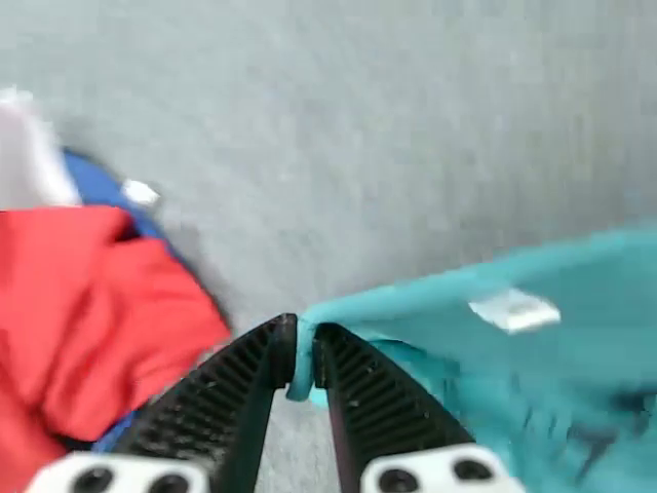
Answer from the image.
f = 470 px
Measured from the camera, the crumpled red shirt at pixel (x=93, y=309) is 27.1 cm away.
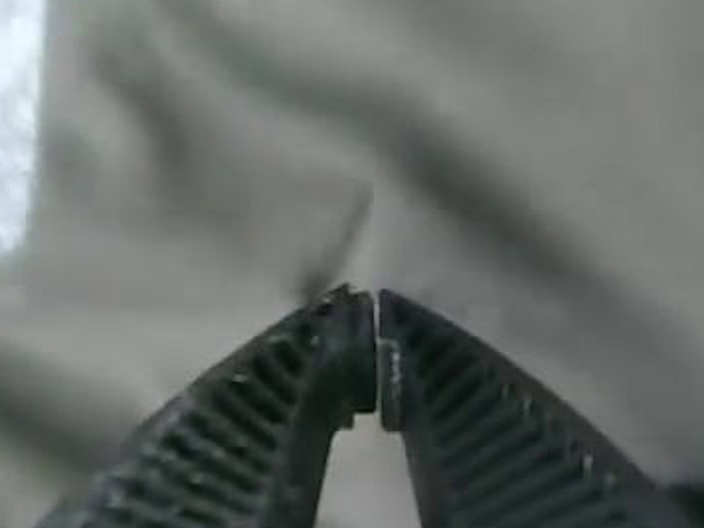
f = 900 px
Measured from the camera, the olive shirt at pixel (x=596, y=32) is 12.2 cm away.
